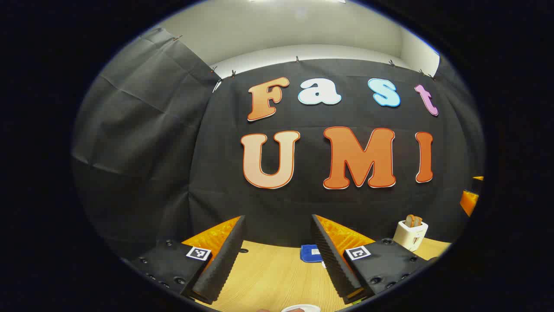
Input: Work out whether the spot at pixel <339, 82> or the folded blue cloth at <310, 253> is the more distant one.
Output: the spot at pixel <339, 82>
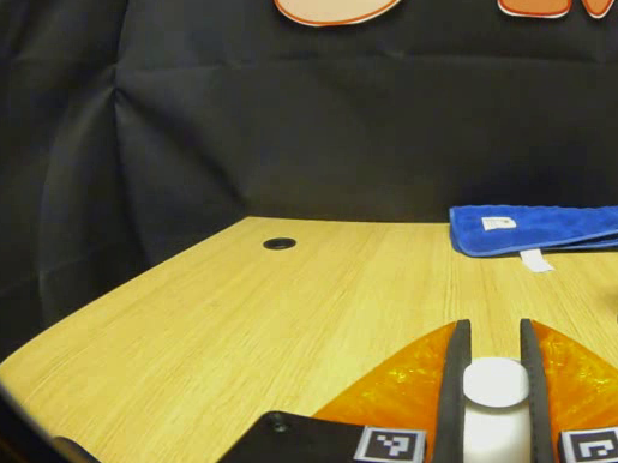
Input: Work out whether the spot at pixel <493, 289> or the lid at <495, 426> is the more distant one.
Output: the spot at pixel <493, 289>
